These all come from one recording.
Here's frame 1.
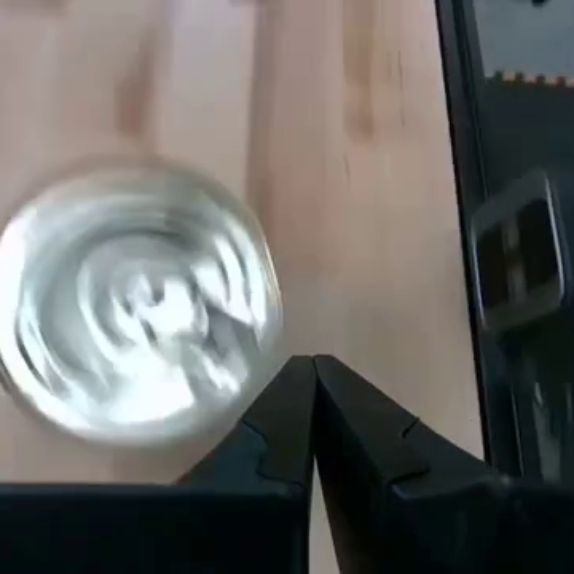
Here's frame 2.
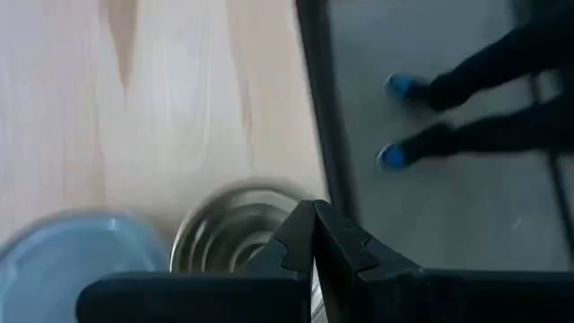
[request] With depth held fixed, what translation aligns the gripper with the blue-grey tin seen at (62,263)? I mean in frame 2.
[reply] 0.117 metres left / 0.035 metres down
